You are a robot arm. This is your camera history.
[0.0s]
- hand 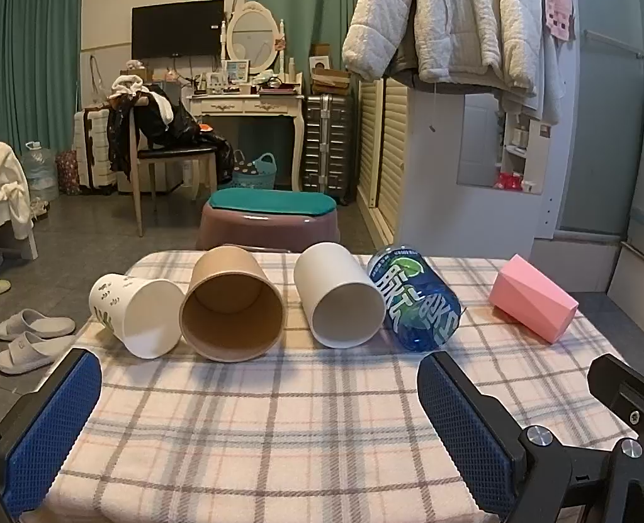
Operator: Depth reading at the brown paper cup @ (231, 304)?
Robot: 37.6 cm
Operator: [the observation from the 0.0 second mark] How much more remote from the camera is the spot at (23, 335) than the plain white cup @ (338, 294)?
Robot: 54.3 cm
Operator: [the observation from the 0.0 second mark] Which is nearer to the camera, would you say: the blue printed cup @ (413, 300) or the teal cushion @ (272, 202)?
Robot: the blue printed cup
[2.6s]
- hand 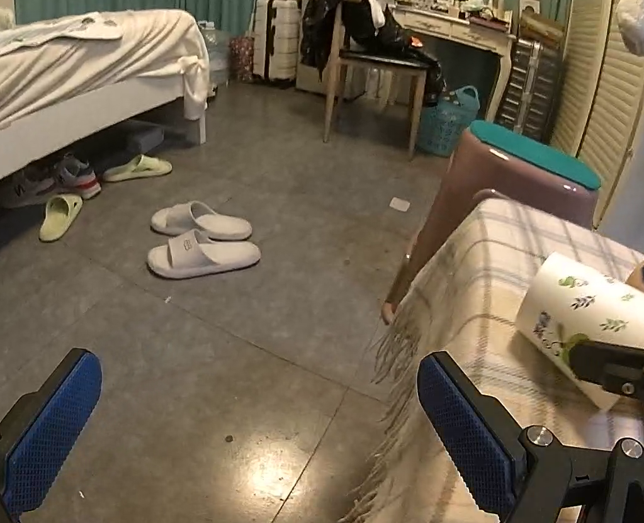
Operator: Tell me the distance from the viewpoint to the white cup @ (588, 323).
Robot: 16.5 cm
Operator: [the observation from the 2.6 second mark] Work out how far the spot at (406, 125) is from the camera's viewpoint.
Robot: 214.2 cm
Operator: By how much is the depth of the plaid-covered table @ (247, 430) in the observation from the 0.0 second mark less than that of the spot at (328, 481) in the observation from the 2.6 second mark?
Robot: 35.4 cm
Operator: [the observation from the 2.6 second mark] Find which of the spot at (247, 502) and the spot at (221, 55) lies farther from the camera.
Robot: the spot at (221, 55)
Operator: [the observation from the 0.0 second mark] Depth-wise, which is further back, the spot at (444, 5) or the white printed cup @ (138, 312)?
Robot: the spot at (444, 5)
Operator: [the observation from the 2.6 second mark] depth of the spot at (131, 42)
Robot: 100.0 cm
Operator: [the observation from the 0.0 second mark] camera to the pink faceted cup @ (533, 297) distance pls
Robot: 37.4 cm
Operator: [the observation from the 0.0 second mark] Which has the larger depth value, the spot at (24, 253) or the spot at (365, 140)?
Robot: the spot at (365, 140)
